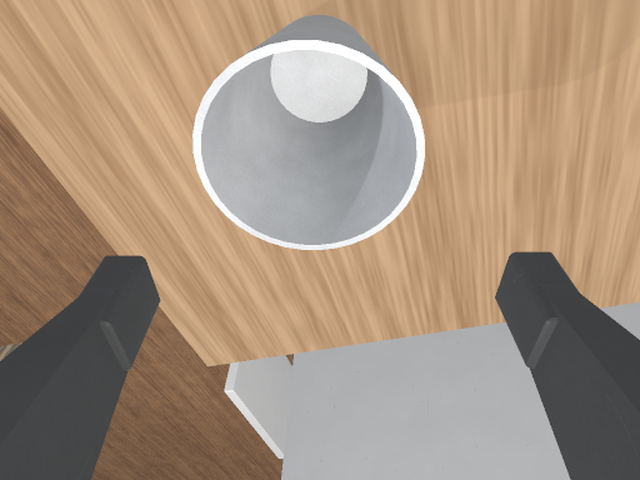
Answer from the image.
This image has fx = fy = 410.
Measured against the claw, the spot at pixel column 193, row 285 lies left.
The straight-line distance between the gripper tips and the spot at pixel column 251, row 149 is 12 cm.
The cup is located 15 cm from the end effector's fingertips.
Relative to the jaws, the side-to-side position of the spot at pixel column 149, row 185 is 12 cm left.
